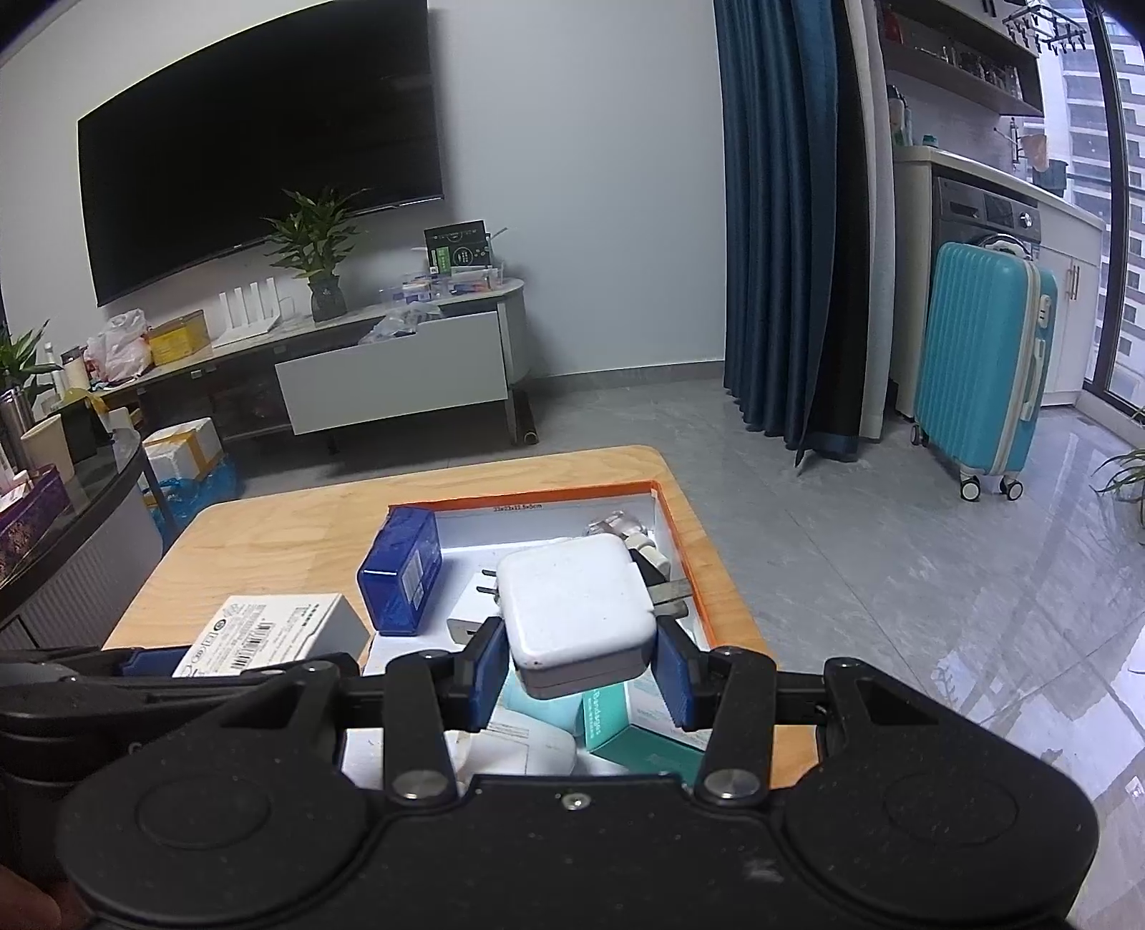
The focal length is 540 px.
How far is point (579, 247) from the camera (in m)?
1.547
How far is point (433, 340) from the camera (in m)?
1.201
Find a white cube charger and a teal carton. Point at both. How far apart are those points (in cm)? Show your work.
White cube charger: pixel (578, 614), depth ≈ 13.1 cm
Teal carton: pixel (630, 727), depth ≈ 20.0 cm
Offset across the image ≈ 6.6 cm
Depth offset = 20.0 - 13.1 = 6.9 cm
Total distance = √(offset across the image² + depth offset²) = √(6.6² + 6.9²) = 9.5 cm
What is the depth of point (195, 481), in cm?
115.9
